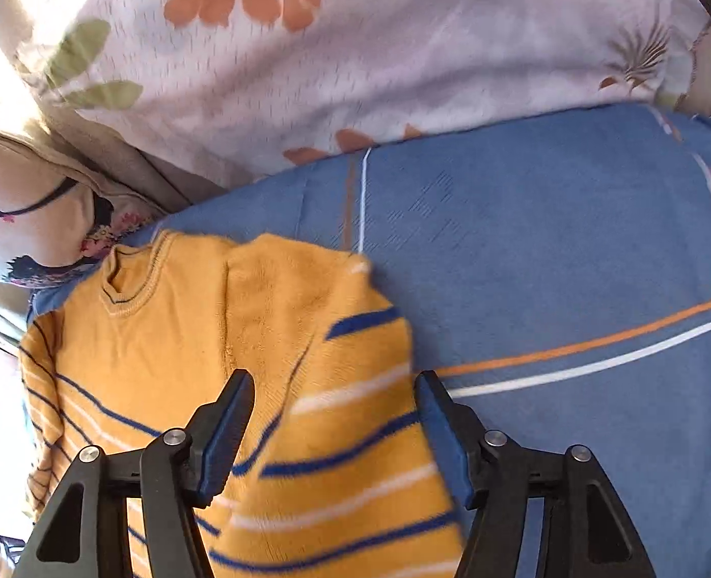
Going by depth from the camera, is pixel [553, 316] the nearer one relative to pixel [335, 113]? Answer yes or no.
Yes.
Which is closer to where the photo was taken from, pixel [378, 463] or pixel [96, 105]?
pixel [378, 463]
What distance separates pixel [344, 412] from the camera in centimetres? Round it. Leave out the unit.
10
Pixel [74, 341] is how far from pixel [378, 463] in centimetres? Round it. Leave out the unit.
35
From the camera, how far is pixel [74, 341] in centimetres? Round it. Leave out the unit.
24
